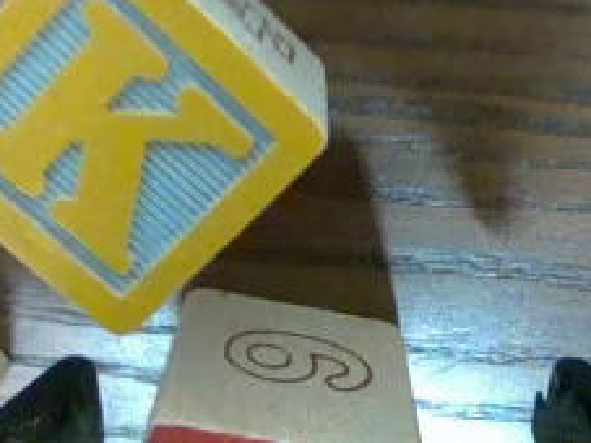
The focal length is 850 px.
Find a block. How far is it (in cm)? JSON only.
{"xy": [118, 121], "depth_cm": 7.7}
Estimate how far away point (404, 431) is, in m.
0.093
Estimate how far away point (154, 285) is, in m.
0.082
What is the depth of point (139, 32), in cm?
7.6
